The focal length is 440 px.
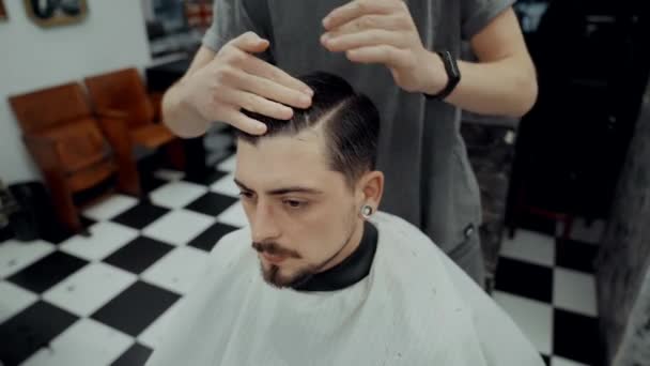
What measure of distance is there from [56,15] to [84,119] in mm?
751

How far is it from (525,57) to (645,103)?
6.13 feet

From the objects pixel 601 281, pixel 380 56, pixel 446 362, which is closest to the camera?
pixel 380 56

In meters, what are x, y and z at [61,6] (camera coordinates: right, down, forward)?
(-1.92, -1.28, 3.23)

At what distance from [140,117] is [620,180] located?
3.53 meters

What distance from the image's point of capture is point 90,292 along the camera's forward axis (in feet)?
8.29

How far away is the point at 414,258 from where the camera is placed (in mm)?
944

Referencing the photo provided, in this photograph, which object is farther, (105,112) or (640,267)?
(105,112)

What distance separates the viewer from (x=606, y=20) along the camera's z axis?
8.36 ft

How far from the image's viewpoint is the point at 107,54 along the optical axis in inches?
144

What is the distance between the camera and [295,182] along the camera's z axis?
2.34ft

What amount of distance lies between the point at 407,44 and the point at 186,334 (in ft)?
2.88

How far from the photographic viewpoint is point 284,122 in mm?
719

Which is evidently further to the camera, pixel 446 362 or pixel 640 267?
pixel 640 267

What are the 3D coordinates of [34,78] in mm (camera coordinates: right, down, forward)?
(-2071, -744, 3168)

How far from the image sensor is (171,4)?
6.53 metres

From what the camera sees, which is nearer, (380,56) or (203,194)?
(380,56)

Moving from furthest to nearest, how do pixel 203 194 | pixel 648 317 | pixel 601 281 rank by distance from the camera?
1. pixel 203 194
2. pixel 601 281
3. pixel 648 317

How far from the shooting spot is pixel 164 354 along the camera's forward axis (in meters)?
1.12

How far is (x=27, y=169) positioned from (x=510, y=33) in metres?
3.44

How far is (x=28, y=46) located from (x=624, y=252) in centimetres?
381

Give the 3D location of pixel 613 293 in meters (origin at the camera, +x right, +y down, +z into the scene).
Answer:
(1.38, 0.53, 2.12)

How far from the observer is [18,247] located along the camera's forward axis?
296cm
